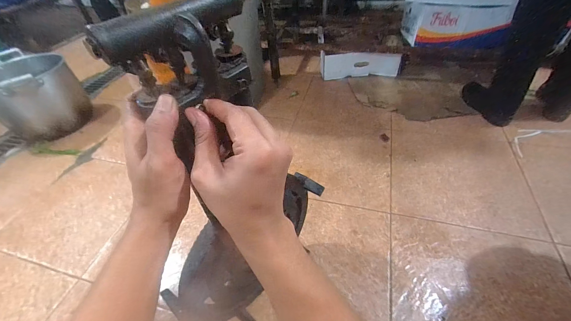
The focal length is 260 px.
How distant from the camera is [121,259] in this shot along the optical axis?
0.21 m

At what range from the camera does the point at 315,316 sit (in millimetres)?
219

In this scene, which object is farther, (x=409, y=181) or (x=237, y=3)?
(x=409, y=181)

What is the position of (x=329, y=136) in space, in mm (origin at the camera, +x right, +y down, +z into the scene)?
(177, -98, 1034)

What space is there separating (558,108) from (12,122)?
2.16 metres

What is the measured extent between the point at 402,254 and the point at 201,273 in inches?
20.23

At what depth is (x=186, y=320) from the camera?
0.41 m

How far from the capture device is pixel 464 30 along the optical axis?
105.2 centimetres

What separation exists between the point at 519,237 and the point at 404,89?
0.74m

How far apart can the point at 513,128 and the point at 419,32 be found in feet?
1.77

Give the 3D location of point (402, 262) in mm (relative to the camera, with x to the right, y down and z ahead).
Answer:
(303, 264, 660)

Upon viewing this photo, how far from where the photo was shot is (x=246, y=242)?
0.717 feet

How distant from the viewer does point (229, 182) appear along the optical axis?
0.19 meters

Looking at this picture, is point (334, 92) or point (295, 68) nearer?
point (334, 92)

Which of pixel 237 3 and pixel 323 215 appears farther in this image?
pixel 323 215

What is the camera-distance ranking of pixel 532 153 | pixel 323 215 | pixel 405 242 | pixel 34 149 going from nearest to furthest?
pixel 405 242, pixel 323 215, pixel 532 153, pixel 34 149

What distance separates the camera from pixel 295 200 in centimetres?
57.6

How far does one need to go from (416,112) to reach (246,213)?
44.76 inches

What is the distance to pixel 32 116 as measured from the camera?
1.04 metres

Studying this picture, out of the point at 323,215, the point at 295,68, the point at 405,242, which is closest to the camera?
the point at 405,242

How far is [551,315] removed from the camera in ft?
1.83

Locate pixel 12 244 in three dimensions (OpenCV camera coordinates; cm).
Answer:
(-83.8, 25.8, 78.3)

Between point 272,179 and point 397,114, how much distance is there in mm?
1034
